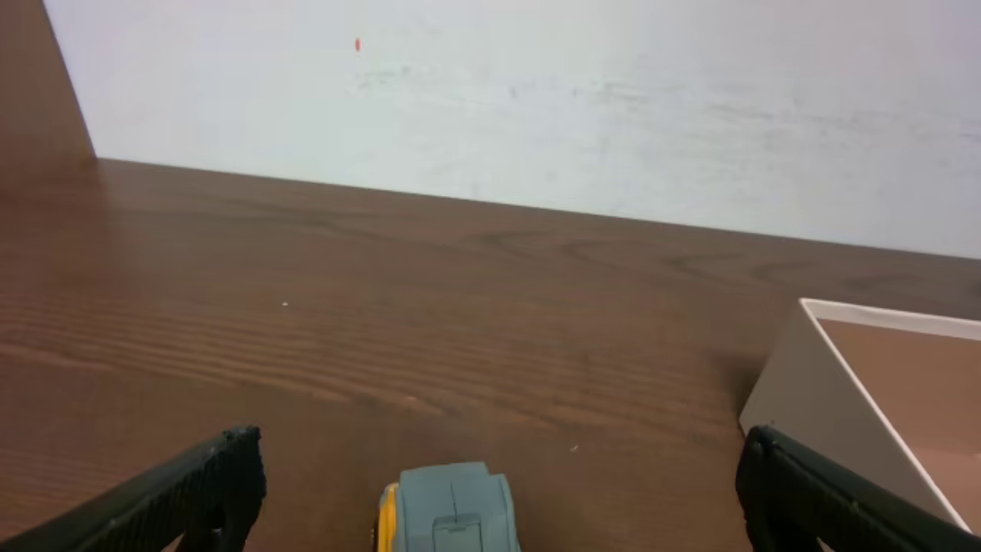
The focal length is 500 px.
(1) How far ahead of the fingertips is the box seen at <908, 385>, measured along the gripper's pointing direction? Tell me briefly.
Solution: 6.7 in or so.
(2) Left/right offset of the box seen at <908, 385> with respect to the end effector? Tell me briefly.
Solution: For the box seen at <908, 385>: 10.0 in to the right.
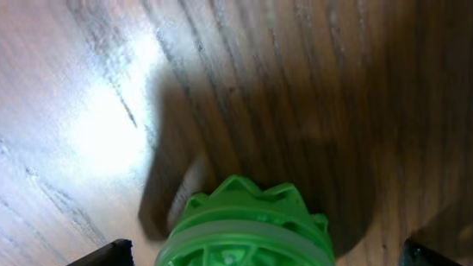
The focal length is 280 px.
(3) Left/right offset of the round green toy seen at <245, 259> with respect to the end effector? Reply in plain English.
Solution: For the round green toy seen at <245, 259>: 0.1 in to the left.
